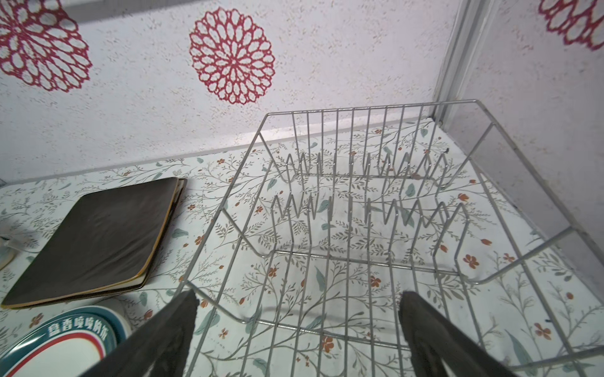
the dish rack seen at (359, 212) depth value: 34.8 cm
